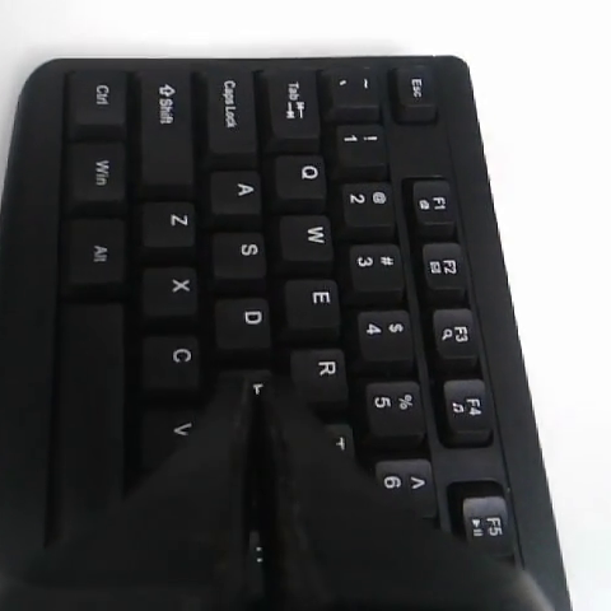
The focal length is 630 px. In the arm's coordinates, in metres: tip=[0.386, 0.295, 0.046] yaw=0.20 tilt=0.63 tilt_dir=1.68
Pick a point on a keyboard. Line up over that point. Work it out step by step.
Keyboard: at (214, 219)
Going straight down, the gripper lands at: (240, 455)
Offset right in the picture ≈ -0.008 m
Offset up in the picture ≈ 0.064 m
Picture right, in the arm's axes = (cos(yaw), sin(yaw)) = (cos(0.20), sin(0.20)) = (0.980, 0.199)
Picture up, in the arm's axes = (-sin(yaw), cos(yaw)) = (-0.199, 0.980)
Move = offset right * picture right + offset up * picture up = -0.008 * (0.980, 0.199) + 0.064 * (-0.199, 0.980) = (-0.021, 0.061) m
New position = tip + move = (0.386, 0.295) + (-0.021, 0.061) = (0.365, 0.356) m
Distance to move = sqrt((-0.021)^2 + 0.061^2) = 0.065 m
Lined up before moving (within 0.02 m)? 0.065 >= 0.02, so no
